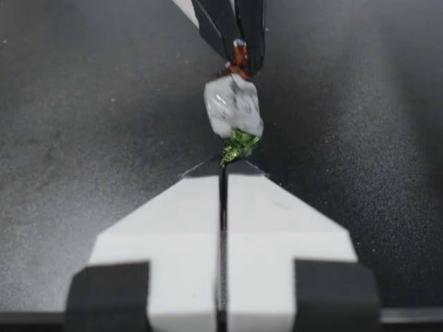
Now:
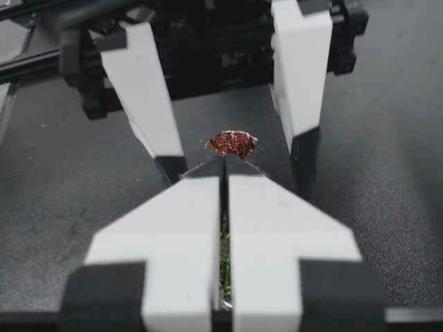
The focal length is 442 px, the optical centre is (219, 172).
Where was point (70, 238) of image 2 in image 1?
[47, 164]
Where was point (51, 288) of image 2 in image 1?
[33, 215]
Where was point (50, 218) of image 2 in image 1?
[24, 143]
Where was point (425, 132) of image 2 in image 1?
[414, 42]
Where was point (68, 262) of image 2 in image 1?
[47, 188]
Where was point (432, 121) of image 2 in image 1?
[422, 29]
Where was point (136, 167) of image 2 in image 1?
[110, 85]
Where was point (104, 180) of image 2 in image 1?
[76, 100]
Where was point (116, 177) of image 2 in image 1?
[90, 97]
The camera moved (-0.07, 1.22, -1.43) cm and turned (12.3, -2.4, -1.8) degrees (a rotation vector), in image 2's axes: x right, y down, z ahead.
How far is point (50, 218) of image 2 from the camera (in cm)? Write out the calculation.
Same point in image 1: (24, 143)
Lens distortion: small
Without the rotation = (24, 143) rotated by (-12.3, 2.4, 1.8) degrees = (44, 232)
Shift in y = 232 - 218 = 14 px
Pixels from centre = 232 - 172 = 60 px
Depth = (focal length × move down - pixels from centre × move ahead) / shift = (442 × 1.22 - 60 × (-1.43)) / 14 = (539.24 - (-85.8)) / 14 = 625.04 / 14 = 44.6 cm
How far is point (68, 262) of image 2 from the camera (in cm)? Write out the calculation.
Same point in image 1: (47, 188)
Lens distortion: small
Without the rotation = (47, 188) rotated by (-12.3, 2.4, 1.8) degrees = (61, 279)
Shift in y = 279 - 262 = 17 px
Pixels from centre = 279 - 172 = 107 px
Depth = (focal length × move down - pixels from centre × move ahead) / shift = (442 × 1.22 - 107 × (-1.43)) / 17 = (539.24 - (-153.01)) / 17 = 692.25 / 17 = 40.7 cm
